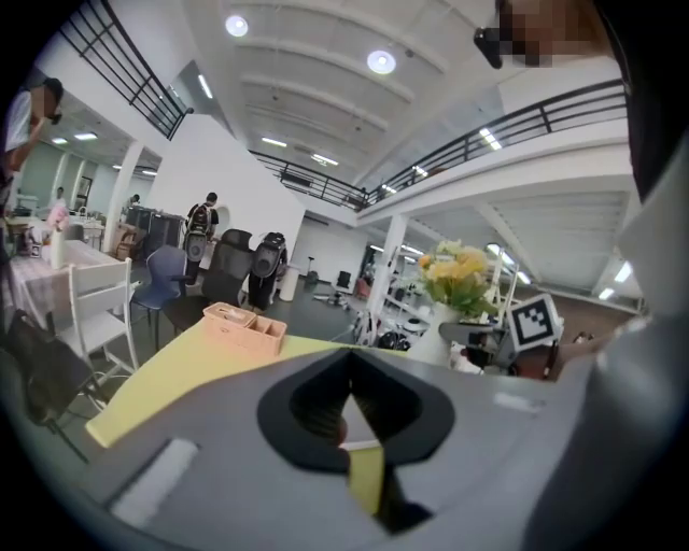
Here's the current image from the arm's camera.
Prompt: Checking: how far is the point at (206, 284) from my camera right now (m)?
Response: Maybe 1.259 m.

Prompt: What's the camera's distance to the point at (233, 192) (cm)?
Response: 277.9 cm or so.

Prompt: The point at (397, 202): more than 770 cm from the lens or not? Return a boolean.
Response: false

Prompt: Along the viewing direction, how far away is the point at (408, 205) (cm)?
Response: Estimated at 288.8 cm.

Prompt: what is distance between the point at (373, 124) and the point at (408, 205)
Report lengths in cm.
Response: Looks like 391.0 cm.

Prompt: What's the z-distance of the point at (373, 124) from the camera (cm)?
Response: Approximately 430.3 cm.

